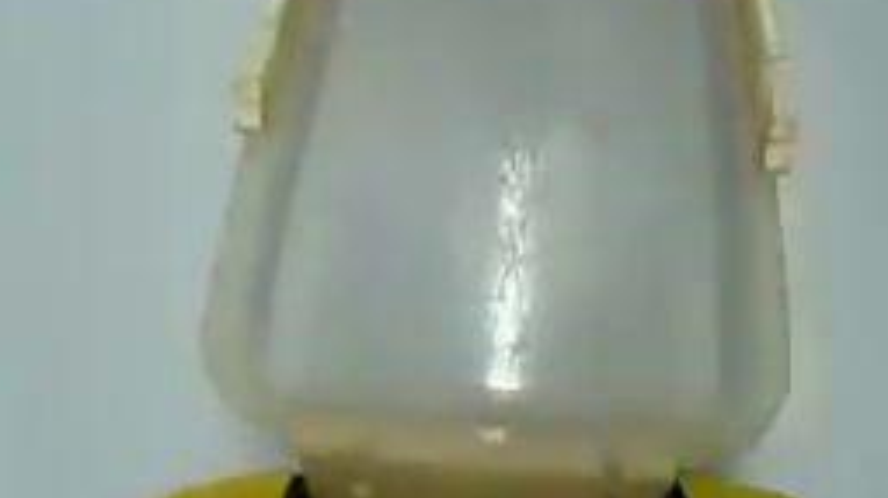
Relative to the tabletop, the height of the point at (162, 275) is zero millimetres.
